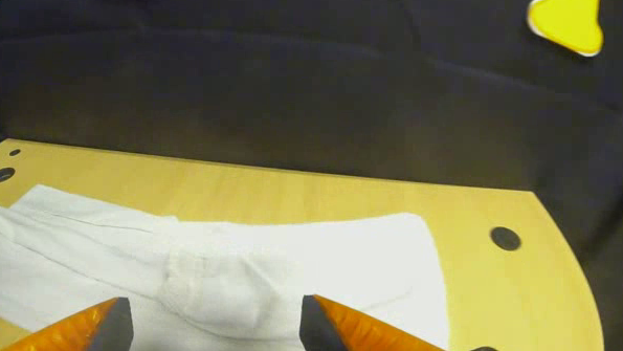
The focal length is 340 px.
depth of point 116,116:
47.5 cm
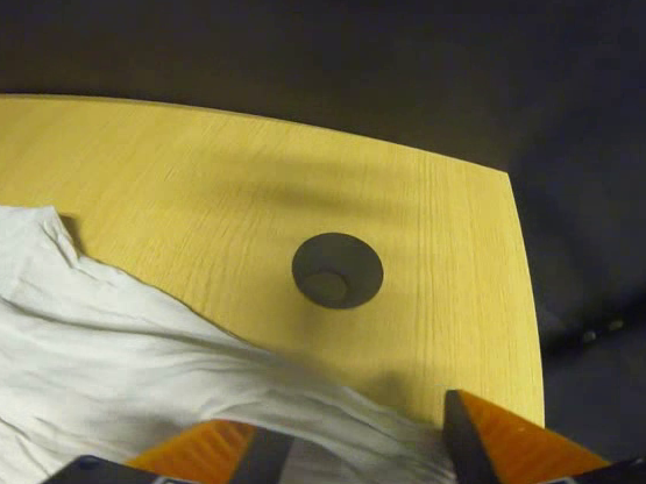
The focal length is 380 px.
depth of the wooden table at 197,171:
26.3 cm
